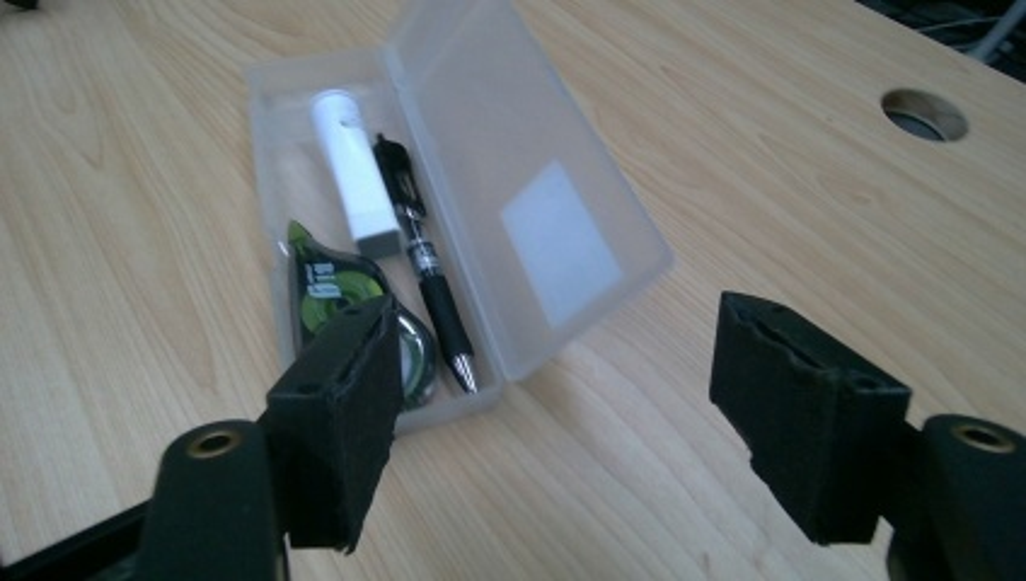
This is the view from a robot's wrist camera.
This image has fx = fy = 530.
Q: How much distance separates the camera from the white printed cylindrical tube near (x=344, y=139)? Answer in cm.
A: About 24.5 cm
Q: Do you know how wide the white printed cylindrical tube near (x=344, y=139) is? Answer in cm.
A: About 1.9 cm
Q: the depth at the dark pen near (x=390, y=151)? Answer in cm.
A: About 25.3 cm
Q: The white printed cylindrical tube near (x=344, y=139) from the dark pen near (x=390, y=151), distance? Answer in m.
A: About 0.022 m
